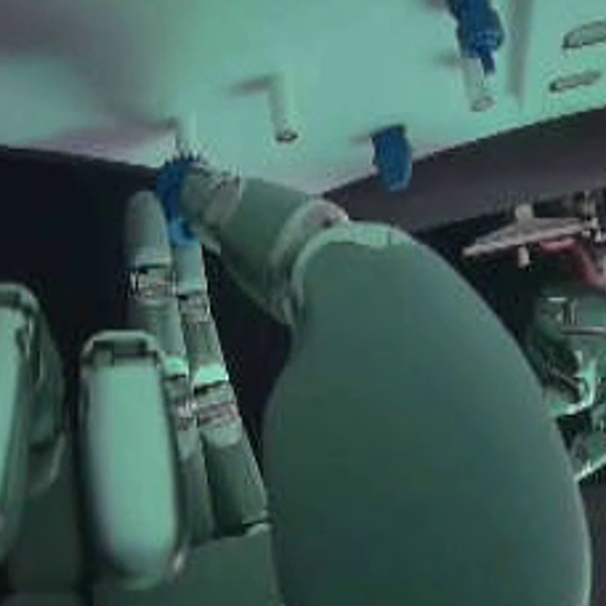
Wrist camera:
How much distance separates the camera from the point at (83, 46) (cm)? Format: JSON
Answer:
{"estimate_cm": 7.6}
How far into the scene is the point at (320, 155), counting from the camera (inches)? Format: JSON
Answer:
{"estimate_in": 7.9}
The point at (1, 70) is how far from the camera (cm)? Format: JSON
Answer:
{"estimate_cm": 6.9}
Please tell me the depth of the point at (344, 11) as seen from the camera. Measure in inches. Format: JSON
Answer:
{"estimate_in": 3.6}
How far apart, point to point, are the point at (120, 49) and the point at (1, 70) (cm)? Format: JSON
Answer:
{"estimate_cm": 3.5}
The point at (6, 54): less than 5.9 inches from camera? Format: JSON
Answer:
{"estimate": true}
